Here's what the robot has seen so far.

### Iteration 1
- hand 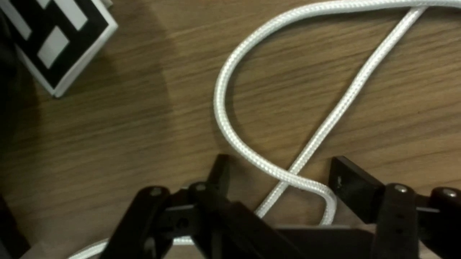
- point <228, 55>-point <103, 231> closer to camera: point <228, 55>

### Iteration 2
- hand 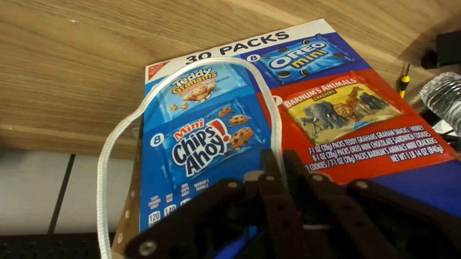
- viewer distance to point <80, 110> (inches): 15.0
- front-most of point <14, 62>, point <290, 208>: point <290, 208>

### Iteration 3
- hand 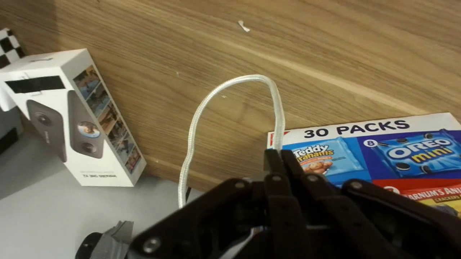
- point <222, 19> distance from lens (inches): 12.5
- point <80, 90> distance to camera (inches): 14.0
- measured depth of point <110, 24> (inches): 13.5
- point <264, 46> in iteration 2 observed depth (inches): 12.6

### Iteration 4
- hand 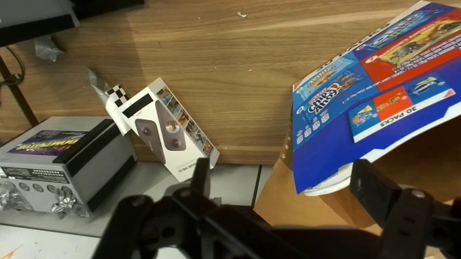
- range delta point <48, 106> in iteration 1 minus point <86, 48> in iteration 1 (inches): 1.2

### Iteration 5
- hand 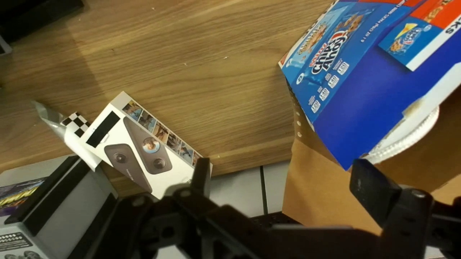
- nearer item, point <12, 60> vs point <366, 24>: point <366, 24>
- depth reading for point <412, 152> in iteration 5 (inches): 13.3
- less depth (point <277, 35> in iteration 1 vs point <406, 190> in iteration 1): point <406, 190> in iteration 1
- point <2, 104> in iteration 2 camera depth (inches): 13.8
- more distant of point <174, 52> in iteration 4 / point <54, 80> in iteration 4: point <54, 80> in iteration 4
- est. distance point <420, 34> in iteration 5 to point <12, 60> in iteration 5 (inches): 23.3
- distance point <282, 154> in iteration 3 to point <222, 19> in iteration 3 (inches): 8.7
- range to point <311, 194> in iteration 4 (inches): 10.1
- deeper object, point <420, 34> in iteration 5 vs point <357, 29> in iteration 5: point <357, 29> in iteration 5
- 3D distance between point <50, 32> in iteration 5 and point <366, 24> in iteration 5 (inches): 18.7
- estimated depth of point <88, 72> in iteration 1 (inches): 6.0
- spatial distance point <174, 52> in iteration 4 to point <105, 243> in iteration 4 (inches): 20.0
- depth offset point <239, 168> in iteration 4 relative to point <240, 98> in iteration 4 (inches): 4.0
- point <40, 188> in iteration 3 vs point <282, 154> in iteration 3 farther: point <40, 188> in iteration 3
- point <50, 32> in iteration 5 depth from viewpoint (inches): 17.4
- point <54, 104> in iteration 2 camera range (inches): 14.4
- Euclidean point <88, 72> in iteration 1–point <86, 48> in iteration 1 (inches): 1.2
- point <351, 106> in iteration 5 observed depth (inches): 8.2
